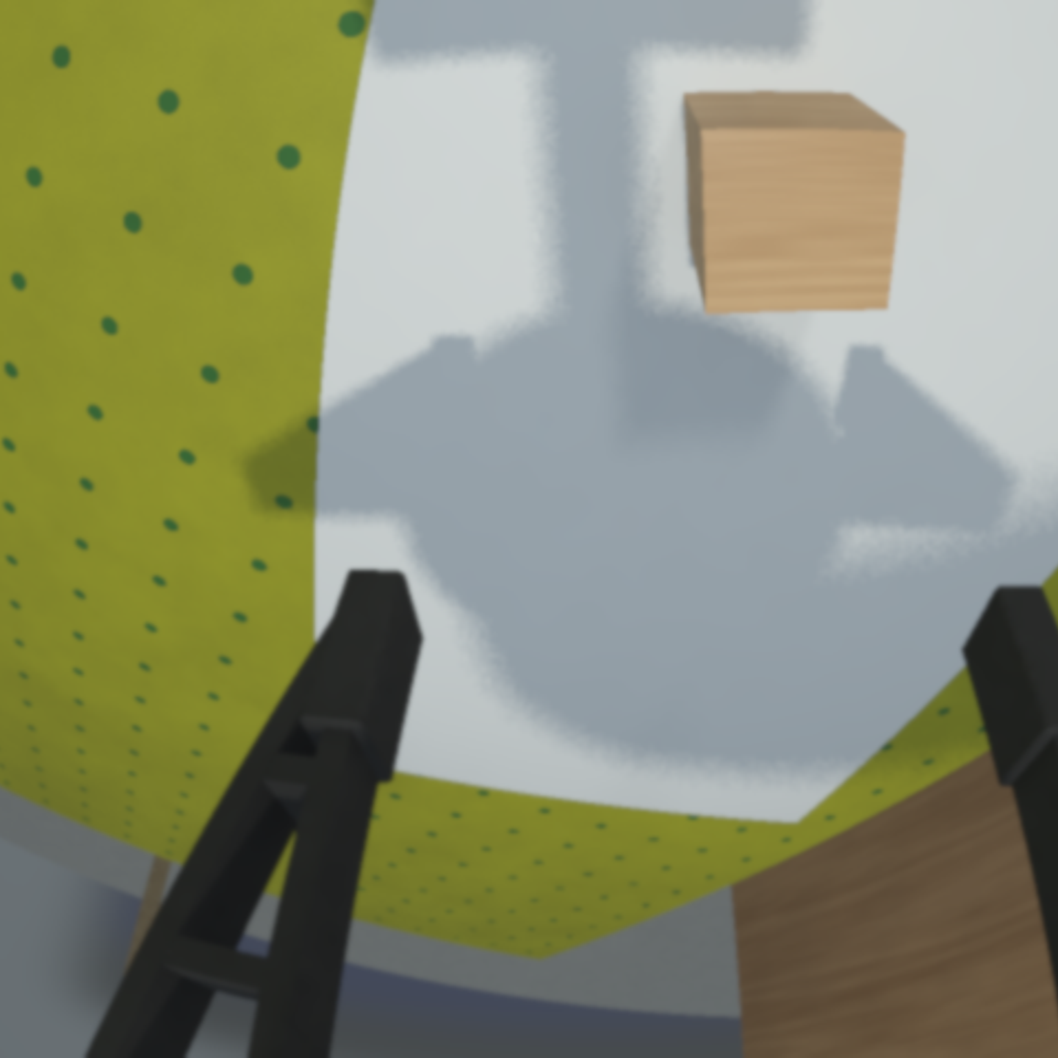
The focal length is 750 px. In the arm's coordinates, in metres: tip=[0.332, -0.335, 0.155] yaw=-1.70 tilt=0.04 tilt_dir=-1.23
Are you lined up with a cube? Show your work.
Cube: pixel (792, 201)
Spot straight below the gripper: (666, 295)
Offset right in the picture ≈ 0.018 m
Offset up in the picture ≈ 0.036 m
Picture right, in the arm's axes = (cos(yaw), sin(yaw)) = (cos(-1.70), sin(-1.70)) = (-0.129, -0.992)
Picture up, in the arm's axes = (-sin(yaw), cos(yaw)) = (0.992, -0.129)
Move = offset right × picture right + offset up × picture up = 0.018 × (-0.129, -0.992) + 0.036 × (0.992, -0.129) = (0.033, -0.022) m
Target = tip + move = (0.332, -0.335) + (0.033, -0.022) = (0.365, -0.357) m
Distance to move = √(0.033² + (-0.022)²) = 0.040 m
Lined up (within 0.02 m)? 0.040 ≥ 0.02, so no
